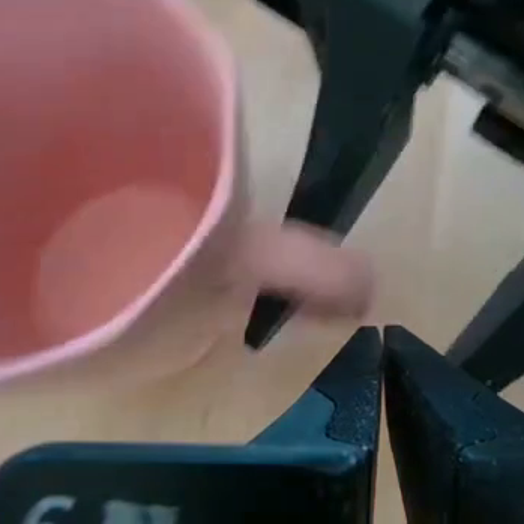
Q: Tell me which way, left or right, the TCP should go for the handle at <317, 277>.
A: left
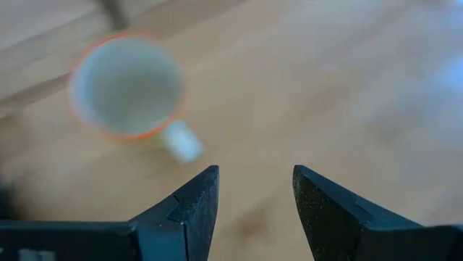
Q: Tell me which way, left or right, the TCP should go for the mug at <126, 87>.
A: left
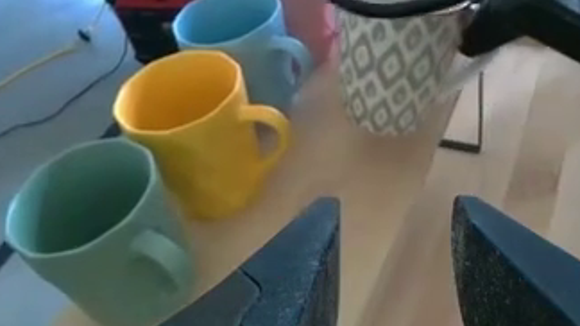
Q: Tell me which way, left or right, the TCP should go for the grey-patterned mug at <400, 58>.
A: right
